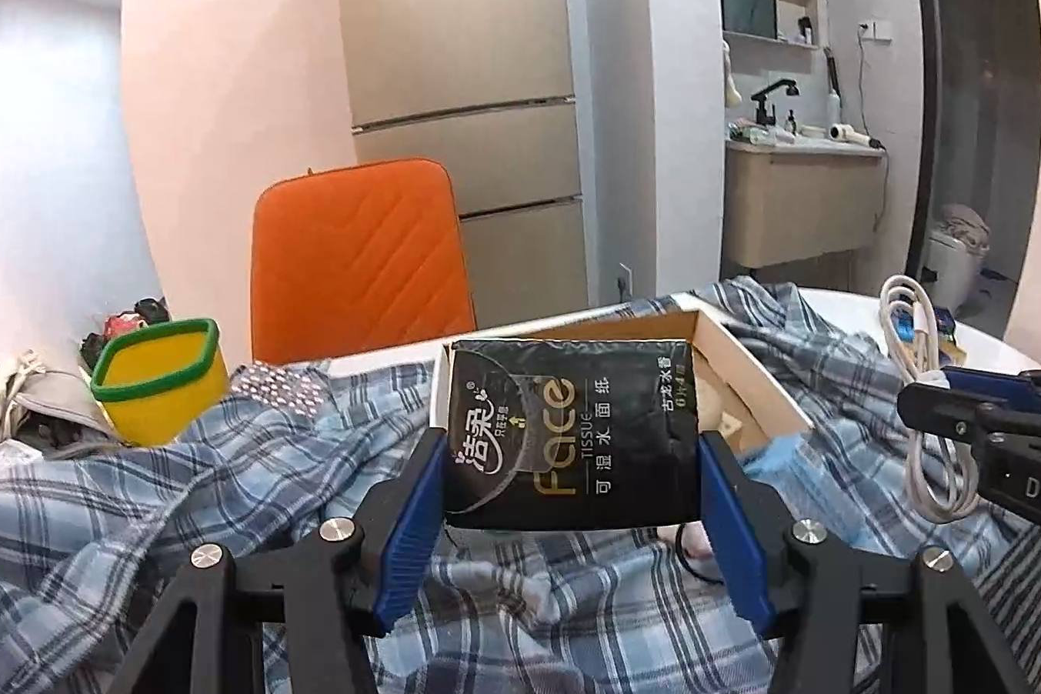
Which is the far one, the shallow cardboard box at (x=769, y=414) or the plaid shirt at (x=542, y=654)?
the shallow cardboard box
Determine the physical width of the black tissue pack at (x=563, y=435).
The black tissue pack at (x=563, y=435): about 6.1 cm.
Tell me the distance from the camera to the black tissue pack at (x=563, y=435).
Somewhere near 10.9 cm.
